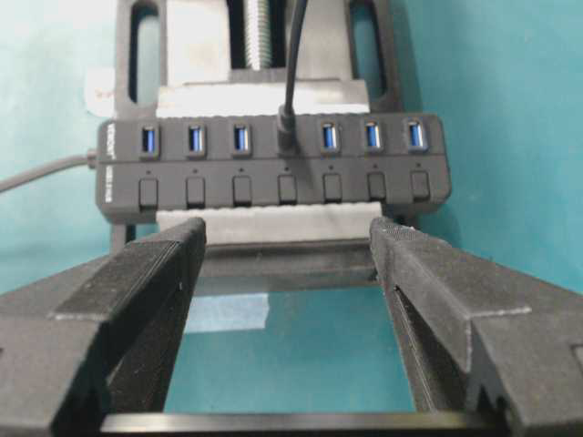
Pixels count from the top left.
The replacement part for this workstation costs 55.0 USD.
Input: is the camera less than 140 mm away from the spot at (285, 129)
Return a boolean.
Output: False
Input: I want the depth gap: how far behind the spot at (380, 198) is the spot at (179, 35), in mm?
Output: 44 mm
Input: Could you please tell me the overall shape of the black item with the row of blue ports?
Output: It is a long, narrow rectangular bar.
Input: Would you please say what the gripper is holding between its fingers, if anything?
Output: Nothing
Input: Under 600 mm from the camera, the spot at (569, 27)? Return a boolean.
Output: True
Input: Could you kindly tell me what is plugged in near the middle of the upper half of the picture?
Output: A black cable
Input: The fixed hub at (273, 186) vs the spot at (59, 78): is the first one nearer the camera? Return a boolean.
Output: True
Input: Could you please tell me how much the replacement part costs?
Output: The replacement part costs 55.0 USD.
